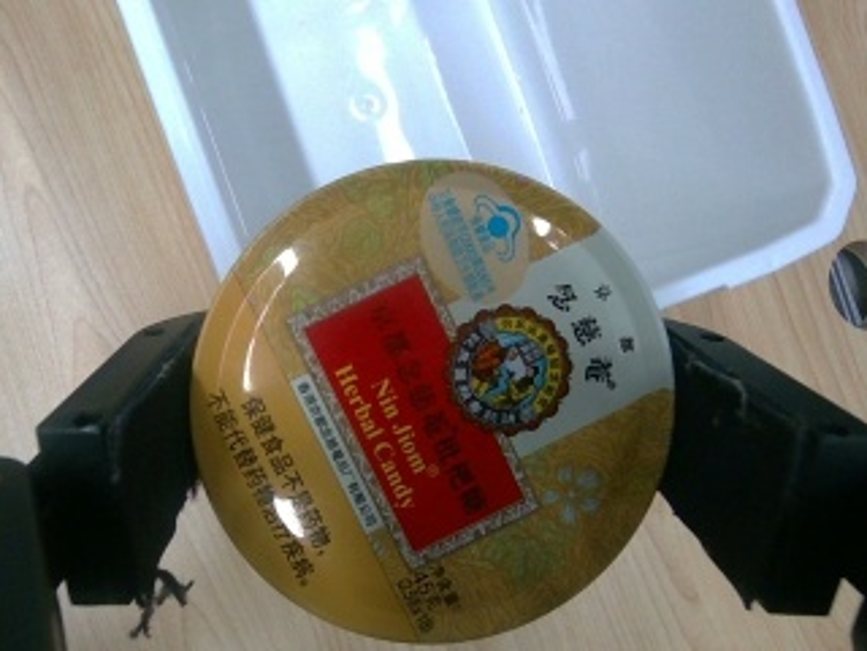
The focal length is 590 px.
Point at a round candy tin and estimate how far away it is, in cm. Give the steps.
Position in the image: (432, 386)
Endpoints: (193, 401), (670, 401)
Apparent size = 670 - 193 = 477 px
Real size: about 6.6 cm
Depth = focal length * real size / apparent size = 590 * 6.6 / 477 = 8.2 cm
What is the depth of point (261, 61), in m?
0.269
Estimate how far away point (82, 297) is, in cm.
25.0
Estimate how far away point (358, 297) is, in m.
0.078
